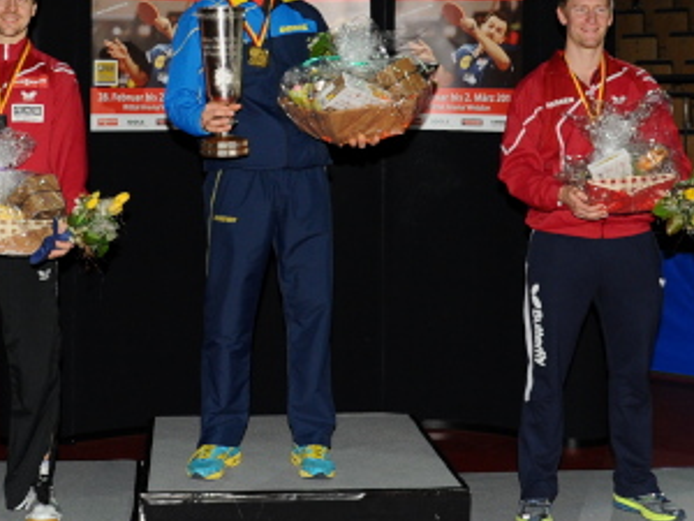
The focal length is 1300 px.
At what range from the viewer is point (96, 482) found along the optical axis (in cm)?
451

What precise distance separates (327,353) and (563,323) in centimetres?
75

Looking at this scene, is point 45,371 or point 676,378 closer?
point 45,371

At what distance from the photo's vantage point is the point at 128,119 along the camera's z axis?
221 inches

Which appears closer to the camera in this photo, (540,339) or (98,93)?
(540,339)

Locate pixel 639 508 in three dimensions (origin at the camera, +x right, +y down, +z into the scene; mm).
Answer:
(960, 812, 4280)

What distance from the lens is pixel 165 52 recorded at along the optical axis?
5558mm

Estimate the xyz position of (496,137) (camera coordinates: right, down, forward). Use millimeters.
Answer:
(668, -549, 5811)

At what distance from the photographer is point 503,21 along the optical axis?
569 cm

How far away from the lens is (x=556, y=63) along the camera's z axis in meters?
4.26

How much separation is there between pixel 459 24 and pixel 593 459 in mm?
2001

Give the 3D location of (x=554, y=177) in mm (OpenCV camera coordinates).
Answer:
(646, -260, 4053)

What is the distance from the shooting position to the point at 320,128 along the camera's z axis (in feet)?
12.4

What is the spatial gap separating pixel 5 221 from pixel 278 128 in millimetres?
859

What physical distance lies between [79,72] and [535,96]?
221 centimetres

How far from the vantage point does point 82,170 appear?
4.11 metres

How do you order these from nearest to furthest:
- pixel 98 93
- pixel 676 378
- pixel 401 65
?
pixel 401 65 → pixel 98 93 → pixel 676 378

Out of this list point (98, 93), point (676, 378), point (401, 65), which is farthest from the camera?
point (676, 378)

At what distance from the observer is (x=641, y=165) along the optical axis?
12.9 ft

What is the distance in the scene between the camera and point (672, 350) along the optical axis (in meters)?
7.53

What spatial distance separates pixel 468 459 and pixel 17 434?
7.36ft

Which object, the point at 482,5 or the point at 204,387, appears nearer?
the point at 204,387

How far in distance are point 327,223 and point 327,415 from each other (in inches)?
24.2
